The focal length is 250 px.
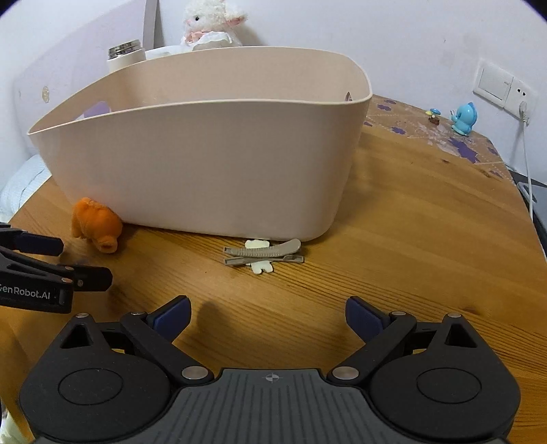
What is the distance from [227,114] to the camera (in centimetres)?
10.9

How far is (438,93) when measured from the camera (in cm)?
39.0

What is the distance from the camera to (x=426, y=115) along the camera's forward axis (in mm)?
408

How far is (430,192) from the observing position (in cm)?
24.7

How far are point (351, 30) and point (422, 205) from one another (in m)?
0.416

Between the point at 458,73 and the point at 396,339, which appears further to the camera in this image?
the point at 458,73

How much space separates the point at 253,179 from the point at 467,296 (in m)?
0.195

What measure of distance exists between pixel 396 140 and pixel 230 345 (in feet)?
1.129

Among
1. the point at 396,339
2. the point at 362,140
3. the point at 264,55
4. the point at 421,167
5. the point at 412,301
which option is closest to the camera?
the point at 396,339

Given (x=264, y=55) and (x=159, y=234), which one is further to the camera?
(x=264, y=55)

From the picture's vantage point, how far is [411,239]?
20.4 centimetres

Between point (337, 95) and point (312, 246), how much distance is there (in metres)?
0.166

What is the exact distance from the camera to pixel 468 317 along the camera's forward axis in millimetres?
153

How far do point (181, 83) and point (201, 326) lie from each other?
29.5 centimetres

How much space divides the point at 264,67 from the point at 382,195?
197mm

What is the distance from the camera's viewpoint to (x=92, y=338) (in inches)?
2.47

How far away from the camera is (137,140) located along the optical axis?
4.93 inches

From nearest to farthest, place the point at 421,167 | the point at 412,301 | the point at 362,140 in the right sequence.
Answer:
the point at 412,301 → the point at 421,167 → the point at 362,140

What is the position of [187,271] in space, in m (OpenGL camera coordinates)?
(-0.063, -0.024, -0.186)

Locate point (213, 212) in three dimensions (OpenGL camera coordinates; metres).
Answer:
(-0.040, 0.019, -0.172)

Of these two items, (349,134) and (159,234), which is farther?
(159,234)

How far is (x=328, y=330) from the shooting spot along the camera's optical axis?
6.15 inches

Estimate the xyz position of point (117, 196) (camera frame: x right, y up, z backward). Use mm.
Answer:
(-120, 34, -172)
